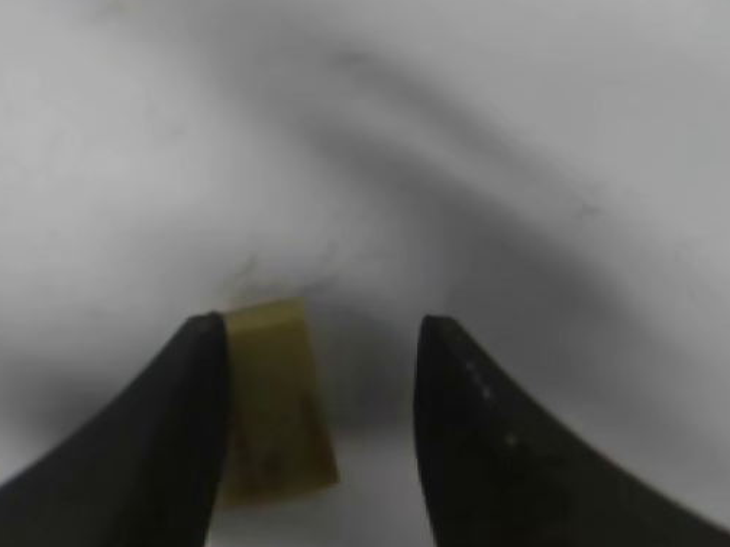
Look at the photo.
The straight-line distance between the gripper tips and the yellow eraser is 0.011 meters.
